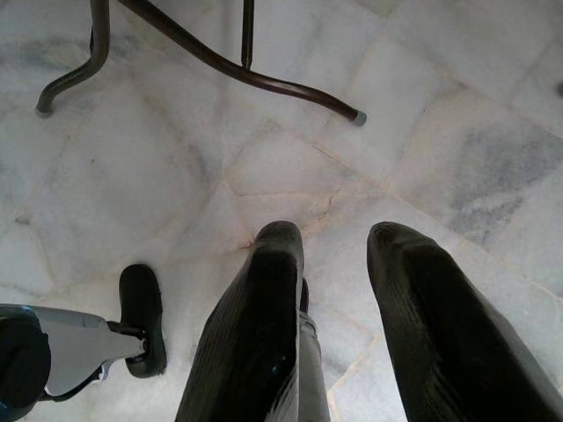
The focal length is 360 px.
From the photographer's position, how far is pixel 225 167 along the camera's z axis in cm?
66.8

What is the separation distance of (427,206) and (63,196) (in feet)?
2.25

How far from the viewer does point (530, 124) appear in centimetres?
65.1

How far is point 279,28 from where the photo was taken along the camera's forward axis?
70.4 centimetres

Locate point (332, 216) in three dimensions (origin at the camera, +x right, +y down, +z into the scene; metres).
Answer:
(0.086, 0.015, 0.645)

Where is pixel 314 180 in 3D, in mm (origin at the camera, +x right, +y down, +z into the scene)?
(55, -51, 655)

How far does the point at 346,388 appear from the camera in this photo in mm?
603

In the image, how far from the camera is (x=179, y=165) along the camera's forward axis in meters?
0.67

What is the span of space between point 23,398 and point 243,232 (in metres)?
0.39

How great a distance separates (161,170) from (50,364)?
40.5cm

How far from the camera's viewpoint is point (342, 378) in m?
0.60

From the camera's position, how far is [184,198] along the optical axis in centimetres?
66.4

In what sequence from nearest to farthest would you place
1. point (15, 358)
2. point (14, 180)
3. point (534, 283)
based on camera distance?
point (15, 358)
point (534, 283)
point (14, 180)

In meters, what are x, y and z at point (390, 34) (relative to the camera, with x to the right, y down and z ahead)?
(0.206, -0.340, 0.690)

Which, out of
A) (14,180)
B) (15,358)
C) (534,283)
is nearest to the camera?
(15,358)

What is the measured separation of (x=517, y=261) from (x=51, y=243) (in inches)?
33.59

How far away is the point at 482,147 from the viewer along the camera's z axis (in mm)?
650

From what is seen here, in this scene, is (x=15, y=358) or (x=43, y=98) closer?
(x=15, y=358)

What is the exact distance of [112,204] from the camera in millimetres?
671

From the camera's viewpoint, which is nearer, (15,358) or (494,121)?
(15,358)

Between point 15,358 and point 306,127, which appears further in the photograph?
point 306,127

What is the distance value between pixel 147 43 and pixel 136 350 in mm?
580

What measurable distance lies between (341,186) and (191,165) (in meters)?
0.29
